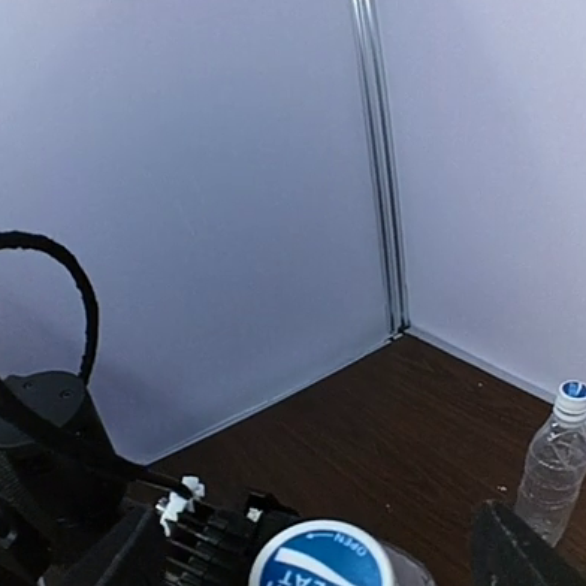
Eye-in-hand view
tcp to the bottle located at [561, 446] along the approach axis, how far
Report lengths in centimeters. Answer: 22.5
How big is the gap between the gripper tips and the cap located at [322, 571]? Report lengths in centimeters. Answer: 0.8
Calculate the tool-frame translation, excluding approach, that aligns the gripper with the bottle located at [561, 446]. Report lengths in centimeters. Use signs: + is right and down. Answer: [21.4, 21.1]
